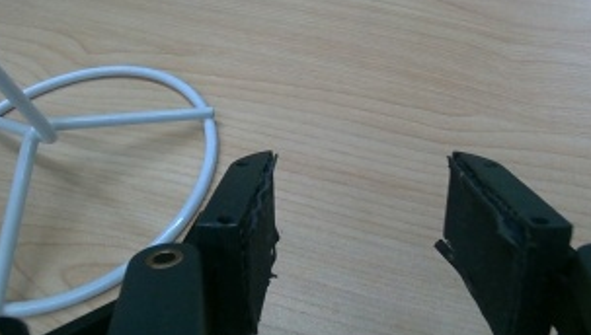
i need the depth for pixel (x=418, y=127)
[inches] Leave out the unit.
7.7
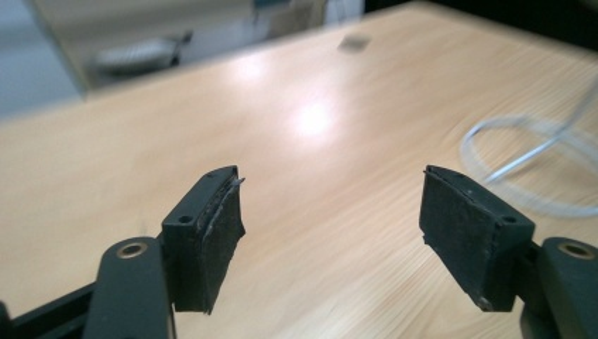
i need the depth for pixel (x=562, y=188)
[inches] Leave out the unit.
10.9
